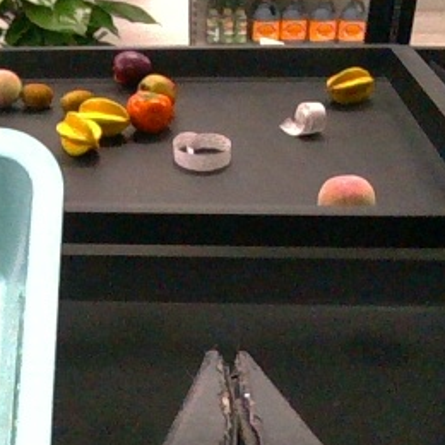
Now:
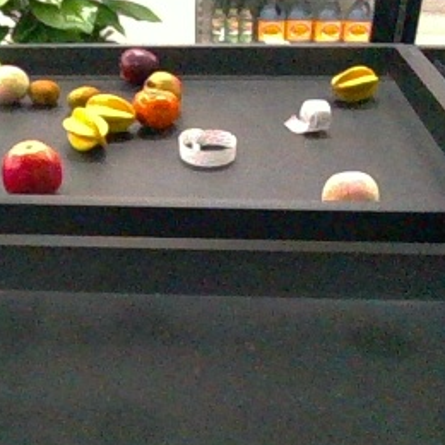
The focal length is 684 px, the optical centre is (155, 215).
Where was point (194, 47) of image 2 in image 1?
[188, 48]
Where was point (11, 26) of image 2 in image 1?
[4, 28]
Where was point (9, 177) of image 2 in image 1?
hidden
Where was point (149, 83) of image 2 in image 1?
[143, 86]
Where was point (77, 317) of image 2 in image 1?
[71, 326]
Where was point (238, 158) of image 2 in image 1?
[233, 161]
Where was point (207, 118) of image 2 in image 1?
[202, 121]
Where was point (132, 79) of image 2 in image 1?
[126, 82]
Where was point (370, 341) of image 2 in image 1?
[368, 348]
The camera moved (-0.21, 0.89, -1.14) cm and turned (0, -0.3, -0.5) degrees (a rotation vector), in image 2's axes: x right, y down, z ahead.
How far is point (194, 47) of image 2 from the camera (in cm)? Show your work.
In image 1: (188, 48)
Lens distortion: small
With the camera's turn undone = (188, 48) rotated by (0, 0.3, 0.5) degrees = (193, 48)
Disparity in x = 193 − 194 = -1 px, too small to triangulate
Depth by eye ≈ 151.0 cm
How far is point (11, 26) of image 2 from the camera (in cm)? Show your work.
In image 1: (4, 28)
Lens distortion: small
With the camera's turn undone = (4, 28) rotated by (0, 0.3, 0.5) degrees = (9, 27)
Disparity in x = 9 − 11 = -2 px, too small to triangulate
Depth by eye ≈ 232.0 cm
